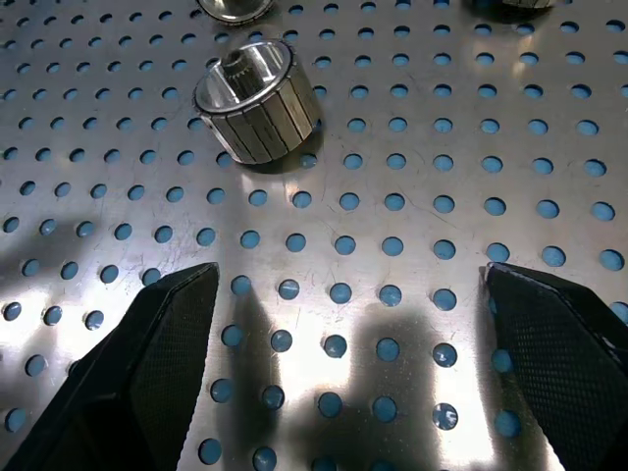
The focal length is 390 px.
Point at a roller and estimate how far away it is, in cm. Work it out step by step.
Location: (257, 99)
Edge pixels: (226, 55), (294, 148)
Apparent size = √((294 − 226)² + (148 − 55)²) = 115 px
Actual size ≈ 3.5 cm
Depth = focal length × actual size / apparent size = 390 × 3.5 / 115 = 11.9 cm
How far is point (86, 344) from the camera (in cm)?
11.8
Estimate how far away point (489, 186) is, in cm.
11.8
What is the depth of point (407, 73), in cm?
14.3
